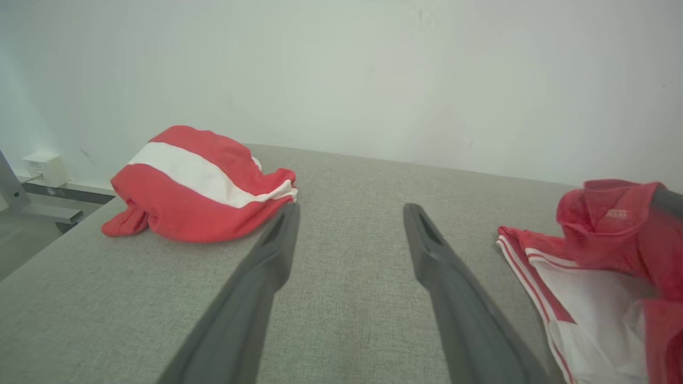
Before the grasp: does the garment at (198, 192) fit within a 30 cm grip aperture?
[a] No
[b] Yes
[b] Yes
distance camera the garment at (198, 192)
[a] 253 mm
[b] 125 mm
[a] 253 mm
